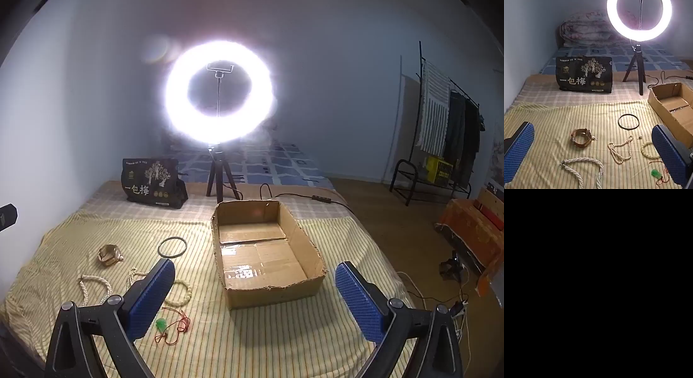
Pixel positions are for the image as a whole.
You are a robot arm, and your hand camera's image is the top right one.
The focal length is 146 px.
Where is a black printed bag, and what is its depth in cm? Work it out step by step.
Location: (584, 75)
Endpoints: (555, 73), (612, 74)
Apparent size = sqrt((612 - 555)^2 + (74 - 73)^2) = 57 px
Real size: about 23.8 cm
Depth = focal length * real size / apparent size = 146 * 23.8 / 57 = 61.0 cm
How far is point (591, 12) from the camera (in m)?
1.195
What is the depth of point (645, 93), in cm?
58.5
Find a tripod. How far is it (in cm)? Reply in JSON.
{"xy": [639, 66], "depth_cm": 57.3}
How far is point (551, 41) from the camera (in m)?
1.111
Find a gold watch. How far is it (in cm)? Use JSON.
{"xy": [581, 136], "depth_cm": 40.1}
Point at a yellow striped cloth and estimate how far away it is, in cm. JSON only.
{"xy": [543, 122], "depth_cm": 44.5}
